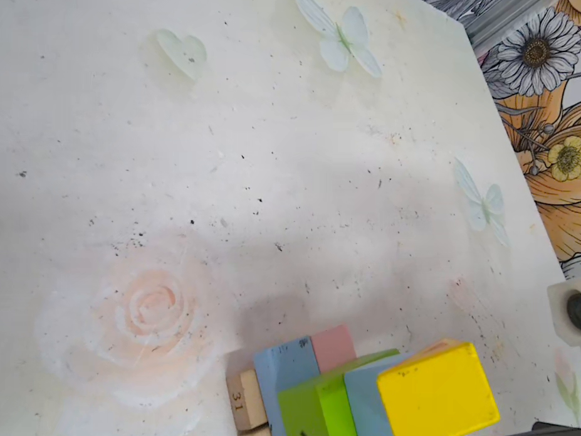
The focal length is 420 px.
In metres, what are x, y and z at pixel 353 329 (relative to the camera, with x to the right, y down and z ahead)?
(0.044, 0.071, 0.283)

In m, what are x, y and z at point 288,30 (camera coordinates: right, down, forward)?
(0.000, -0.146, 0.360)

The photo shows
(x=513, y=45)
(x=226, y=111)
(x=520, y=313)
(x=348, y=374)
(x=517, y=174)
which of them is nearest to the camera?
(x=348, y=374)

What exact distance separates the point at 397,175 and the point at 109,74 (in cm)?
24.7

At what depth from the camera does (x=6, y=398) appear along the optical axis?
163 millimetres

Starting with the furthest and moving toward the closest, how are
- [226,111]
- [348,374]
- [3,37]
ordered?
[226,111]
[3,37]
[348,374]

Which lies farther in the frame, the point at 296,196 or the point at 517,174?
the point at 517,174

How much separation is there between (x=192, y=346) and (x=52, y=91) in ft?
0.446

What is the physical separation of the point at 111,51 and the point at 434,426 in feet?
0.788

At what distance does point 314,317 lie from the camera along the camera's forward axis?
266mm

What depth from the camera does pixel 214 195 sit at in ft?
0.835

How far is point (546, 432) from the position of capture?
18.9cm

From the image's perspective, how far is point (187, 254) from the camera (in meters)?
0.230

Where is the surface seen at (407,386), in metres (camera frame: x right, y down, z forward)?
(0.043, 0.058, 0.150)

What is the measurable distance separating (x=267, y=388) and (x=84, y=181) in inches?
5.04

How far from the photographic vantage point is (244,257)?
0.250 m

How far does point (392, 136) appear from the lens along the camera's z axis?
15.87 inches

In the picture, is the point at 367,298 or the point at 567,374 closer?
the point at 367,298

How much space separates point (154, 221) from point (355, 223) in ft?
0.508

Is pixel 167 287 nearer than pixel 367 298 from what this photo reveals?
Yes

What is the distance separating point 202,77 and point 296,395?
0.640 ft

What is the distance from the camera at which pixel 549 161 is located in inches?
25.81

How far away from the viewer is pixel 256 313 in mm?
241
